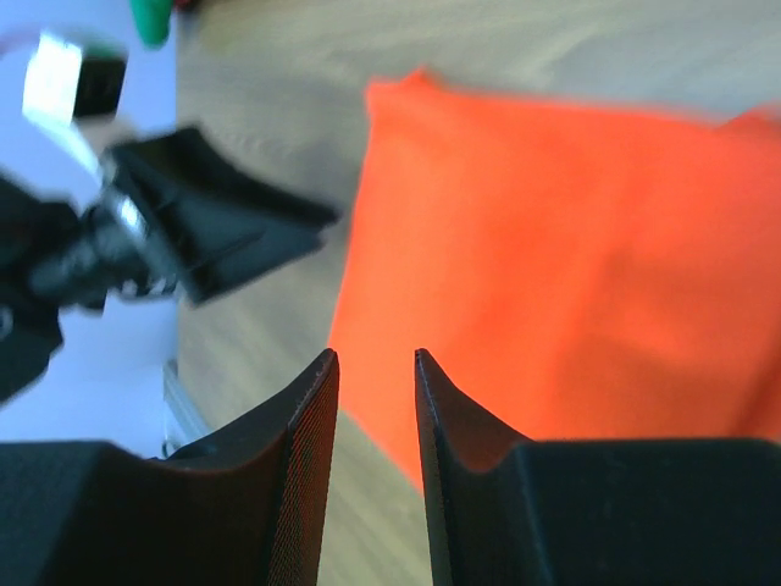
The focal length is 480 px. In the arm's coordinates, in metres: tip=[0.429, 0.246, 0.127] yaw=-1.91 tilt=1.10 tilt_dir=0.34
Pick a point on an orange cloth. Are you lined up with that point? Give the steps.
Orange cloth: pixel (579, 256)
Spot straight below the gripper: (554, 322)
Error right in the picture ≈ 0.011 m
Error up in the picture ≈ 0.029 m
Picture right, in the arm's axes = (cos(yaw), sin(yaw)) = (cos(-1.91), sin(-1.91)) = (-0.333, -0.943)
Picture up, in the arm's axes = (-sin(yaw), cos(yaw)) = (0.943, -0.333)
Move = error right * picture right + error up * picture up = 0.011 * (-0.333, -0.943) + 0.029 * (0.943, -0.333) = (0.024, -0.020) m
New position = tip + move = (0.429, 0.246) + (0.024, -0.020) = (0.453, 0.226) m
Distance to move = sqrt(0.024^2 + (-0.020)^2) = 0.031 m
Lined up (within 0.02 m)? 0.031 >= 0.02, so no
